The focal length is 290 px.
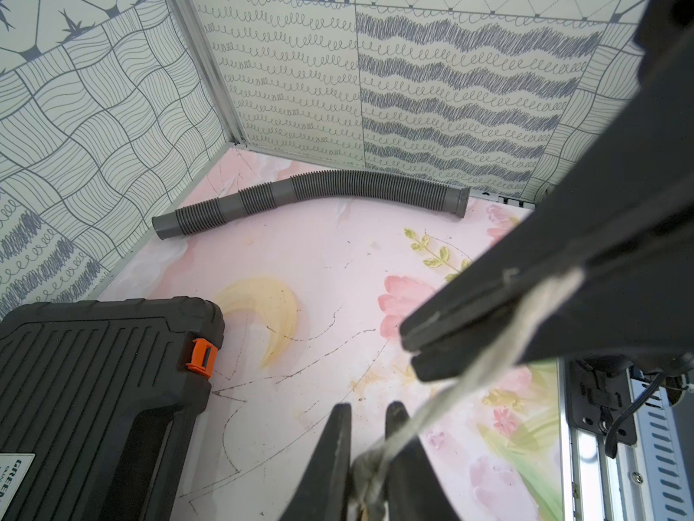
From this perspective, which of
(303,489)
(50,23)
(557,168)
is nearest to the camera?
(303,489)

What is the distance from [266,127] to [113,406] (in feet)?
1.938

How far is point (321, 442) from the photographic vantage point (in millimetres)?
78

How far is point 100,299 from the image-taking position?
0.514 meters

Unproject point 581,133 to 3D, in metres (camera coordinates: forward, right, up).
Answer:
(0.461, 0.400, 0.202)

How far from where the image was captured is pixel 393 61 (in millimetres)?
492

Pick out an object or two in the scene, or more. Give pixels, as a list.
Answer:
- cord (476,374)

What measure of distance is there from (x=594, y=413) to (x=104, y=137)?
798mm

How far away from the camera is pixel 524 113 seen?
47.2 cm

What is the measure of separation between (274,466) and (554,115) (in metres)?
0.635

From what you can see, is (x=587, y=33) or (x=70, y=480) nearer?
(x=70, y=480)

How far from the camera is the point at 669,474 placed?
0.306 metres

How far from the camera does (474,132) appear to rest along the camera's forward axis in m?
0.530

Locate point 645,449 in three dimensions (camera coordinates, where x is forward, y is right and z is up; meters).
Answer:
(0.320, 0.350, -0.207)

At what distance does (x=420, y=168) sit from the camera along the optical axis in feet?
2.109

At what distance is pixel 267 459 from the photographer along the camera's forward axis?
0.367m

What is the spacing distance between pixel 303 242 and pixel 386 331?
21.5cm

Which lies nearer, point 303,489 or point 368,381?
point 303,489
